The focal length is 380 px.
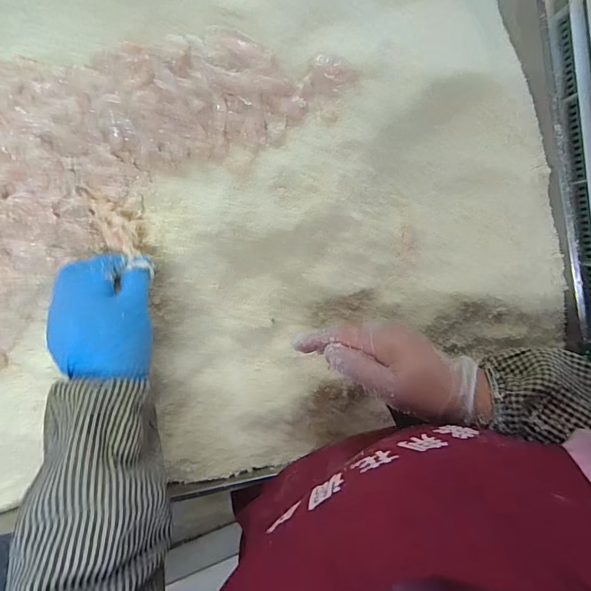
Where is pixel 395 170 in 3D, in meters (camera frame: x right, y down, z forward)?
(0.124, -0.156, 0.460)

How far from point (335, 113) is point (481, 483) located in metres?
0.385

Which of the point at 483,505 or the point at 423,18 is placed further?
the point at 423,18

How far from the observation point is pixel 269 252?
453 mm

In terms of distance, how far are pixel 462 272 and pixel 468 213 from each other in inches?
3.01

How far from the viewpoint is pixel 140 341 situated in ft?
1.111

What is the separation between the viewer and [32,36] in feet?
1.235

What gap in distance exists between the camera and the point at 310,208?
0.430 metres

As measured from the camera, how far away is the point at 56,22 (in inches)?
14.58

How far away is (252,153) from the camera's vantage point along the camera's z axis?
0.429m

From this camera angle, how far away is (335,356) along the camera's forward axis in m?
0.355

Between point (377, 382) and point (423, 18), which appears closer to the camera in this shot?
point (377, 382)

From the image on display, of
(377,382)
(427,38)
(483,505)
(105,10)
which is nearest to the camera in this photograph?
(483,505)

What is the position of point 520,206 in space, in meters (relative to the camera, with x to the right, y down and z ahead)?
(0.278, -0.112, 0.466)

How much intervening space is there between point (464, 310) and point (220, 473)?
35.0 centimetres

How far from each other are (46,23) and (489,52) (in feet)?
1.686

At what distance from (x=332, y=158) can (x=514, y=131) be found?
240 millimetres

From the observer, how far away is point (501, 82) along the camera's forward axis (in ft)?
1.499

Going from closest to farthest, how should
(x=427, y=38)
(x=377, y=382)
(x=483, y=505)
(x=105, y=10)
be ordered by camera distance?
(x=483, y=505) < (x=377, y=382) < (x=105, y=10) < (x=427, y=38)

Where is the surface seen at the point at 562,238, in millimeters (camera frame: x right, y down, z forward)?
(324, -71, 462)

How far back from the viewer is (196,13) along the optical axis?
39.3cm

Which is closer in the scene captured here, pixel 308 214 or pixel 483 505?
pixel 483 505

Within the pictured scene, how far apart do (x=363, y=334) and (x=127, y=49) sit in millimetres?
380
